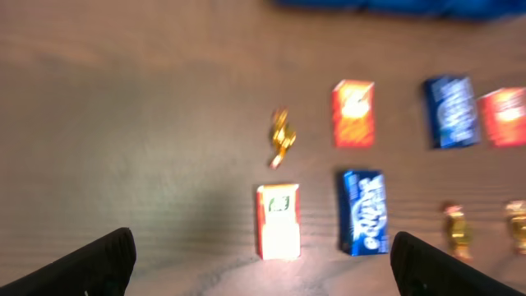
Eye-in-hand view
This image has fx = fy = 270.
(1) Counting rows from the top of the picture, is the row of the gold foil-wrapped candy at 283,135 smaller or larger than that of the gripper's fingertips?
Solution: smaller
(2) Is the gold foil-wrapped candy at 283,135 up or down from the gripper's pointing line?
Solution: down
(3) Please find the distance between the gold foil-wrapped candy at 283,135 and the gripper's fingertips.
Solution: 17.6 cm
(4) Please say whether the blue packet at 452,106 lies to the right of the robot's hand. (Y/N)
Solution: Y
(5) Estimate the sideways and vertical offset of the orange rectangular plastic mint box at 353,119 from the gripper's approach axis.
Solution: right by 8.8 cm / down by 2.2 cm
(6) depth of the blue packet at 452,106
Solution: 27.9 cm
